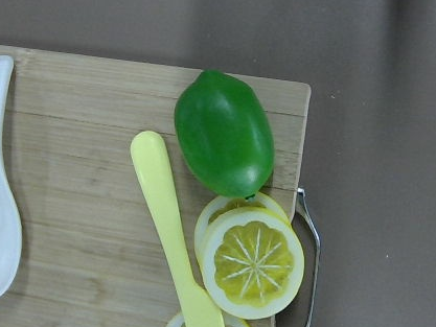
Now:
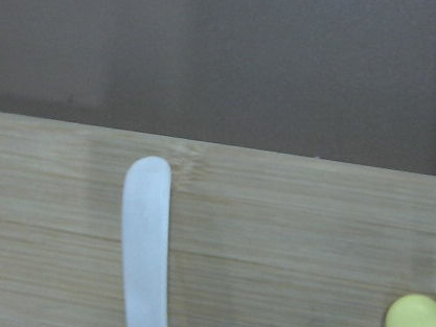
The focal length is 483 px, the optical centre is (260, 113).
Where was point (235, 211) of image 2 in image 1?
[51, 87]
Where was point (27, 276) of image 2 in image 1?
out of view
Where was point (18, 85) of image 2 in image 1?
out of view
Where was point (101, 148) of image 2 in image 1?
out of view
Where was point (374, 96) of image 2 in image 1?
[145, 22]
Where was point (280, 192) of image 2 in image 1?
[77, 75]
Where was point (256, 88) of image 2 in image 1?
[76, 19]
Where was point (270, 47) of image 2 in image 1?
out of view
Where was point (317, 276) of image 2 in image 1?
[96, 124]
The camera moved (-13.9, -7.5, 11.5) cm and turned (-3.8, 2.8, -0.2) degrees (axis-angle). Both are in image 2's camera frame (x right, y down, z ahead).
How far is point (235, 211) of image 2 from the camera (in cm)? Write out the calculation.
In image 1: (51, 87)
Lens distortion: small
Without the rotation = (51, 87) rotated by (3.8, -2.8, 0.2) degrees = (21, 53)
Shift in x = 21 − 235 = -214 px
Pixels from centre = 21 − 260 = -239 px
Depth = (focal length × move right − pixels from centre × move ahead) ÷ shift = (483 × (-13.9) − (-239) × 11.5) ÷ (-214) = (-6713.7 − (-2748.5)) ÷ (-214) = -3965.2 ÷ (-214) = 18.5 cm
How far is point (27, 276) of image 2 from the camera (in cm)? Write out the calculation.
In image 1: out of view, so can't triangulate
Depth by eye ≈ 19.0 cm
